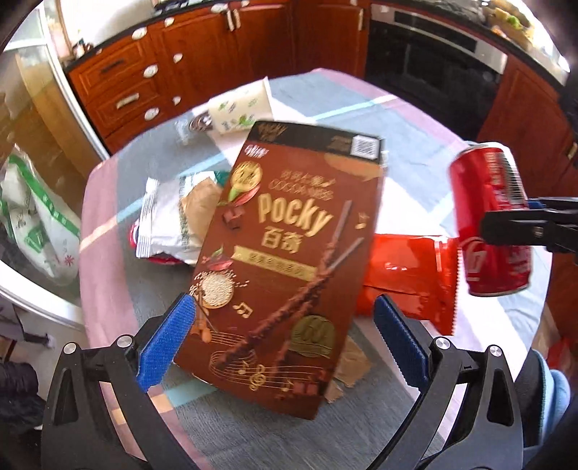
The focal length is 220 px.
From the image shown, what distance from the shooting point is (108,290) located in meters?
0.167

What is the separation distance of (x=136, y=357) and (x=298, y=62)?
152.9 cm

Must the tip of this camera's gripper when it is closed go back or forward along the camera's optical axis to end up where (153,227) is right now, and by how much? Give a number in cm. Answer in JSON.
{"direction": "forward", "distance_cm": 3.4}

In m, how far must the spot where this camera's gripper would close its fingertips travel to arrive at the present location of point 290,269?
0.018

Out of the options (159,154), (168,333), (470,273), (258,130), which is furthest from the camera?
(159,154)

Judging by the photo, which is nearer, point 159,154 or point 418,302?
point 418,302

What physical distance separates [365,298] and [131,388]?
0.454 feet

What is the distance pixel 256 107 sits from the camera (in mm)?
232

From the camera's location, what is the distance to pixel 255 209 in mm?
136

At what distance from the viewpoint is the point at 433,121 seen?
285mm

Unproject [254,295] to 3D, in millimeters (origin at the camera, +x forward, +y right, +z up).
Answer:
(121, -16, -34)

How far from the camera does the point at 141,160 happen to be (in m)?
0.271

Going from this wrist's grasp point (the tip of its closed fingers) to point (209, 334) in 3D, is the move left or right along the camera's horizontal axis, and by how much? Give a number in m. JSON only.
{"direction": "left", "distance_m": 0.043}

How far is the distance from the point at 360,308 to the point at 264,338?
0.224 ft

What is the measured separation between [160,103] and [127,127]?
206 mm

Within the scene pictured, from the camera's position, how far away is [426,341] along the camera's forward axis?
0.065 metres

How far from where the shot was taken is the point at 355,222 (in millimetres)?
124

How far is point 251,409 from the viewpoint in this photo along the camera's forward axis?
0.116 meters

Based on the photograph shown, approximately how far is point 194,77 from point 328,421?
50.29 inches

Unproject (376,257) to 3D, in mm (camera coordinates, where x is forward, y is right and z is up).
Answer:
(149, 68, -16)

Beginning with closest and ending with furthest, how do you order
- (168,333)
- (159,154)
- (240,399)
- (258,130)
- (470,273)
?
(168,333)
(470,273)
(240,399)
(258,130)
(159,154)

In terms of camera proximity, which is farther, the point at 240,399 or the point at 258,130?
the point at 258,130

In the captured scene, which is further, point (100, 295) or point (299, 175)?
point (100, 295)

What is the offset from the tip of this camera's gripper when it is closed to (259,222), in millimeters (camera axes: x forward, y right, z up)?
(2, -14, 42)

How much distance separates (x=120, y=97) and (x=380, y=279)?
1199mm

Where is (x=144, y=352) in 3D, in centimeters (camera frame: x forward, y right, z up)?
(5.9, -4.8, -4.1)

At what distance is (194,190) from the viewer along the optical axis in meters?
0.175
